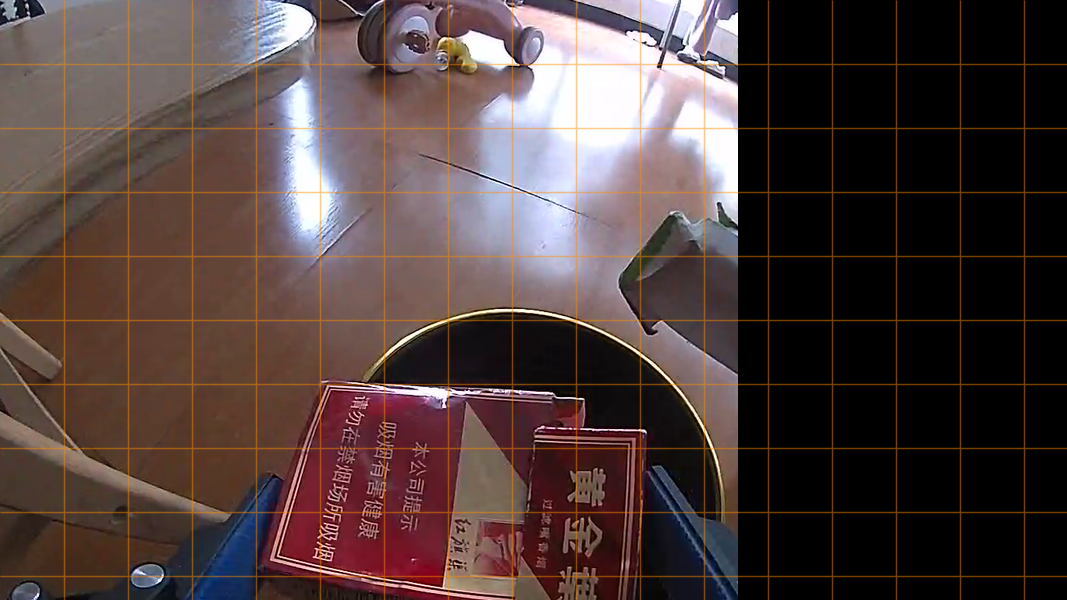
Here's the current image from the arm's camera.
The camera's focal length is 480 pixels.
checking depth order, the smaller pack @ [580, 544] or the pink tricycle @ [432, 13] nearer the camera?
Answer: The smaller pack.
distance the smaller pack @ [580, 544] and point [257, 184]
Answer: 876mm.
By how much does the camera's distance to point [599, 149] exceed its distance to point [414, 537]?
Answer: 956mm.
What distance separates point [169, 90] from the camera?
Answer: 129mm.
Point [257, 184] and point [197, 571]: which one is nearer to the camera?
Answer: Point [197, 571].
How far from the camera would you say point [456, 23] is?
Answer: 1492mm.
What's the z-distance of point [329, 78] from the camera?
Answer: 1263mm.
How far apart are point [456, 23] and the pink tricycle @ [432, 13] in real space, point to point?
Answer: 304mm.
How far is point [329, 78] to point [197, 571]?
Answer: 1370mm.
